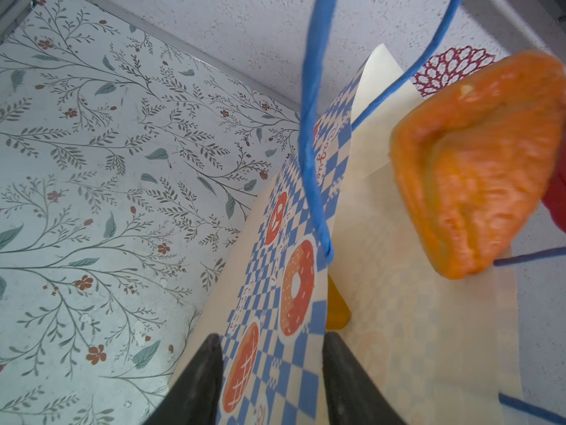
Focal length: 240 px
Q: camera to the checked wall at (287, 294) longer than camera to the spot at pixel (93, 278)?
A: no
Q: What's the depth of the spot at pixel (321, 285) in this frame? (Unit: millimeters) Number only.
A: 89
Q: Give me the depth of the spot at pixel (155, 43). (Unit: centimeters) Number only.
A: 40.7
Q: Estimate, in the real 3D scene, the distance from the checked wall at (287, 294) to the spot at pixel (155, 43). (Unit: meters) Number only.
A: 0.487
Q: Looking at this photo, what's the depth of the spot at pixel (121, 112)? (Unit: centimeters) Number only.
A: 34.6
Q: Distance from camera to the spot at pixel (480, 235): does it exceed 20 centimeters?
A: no
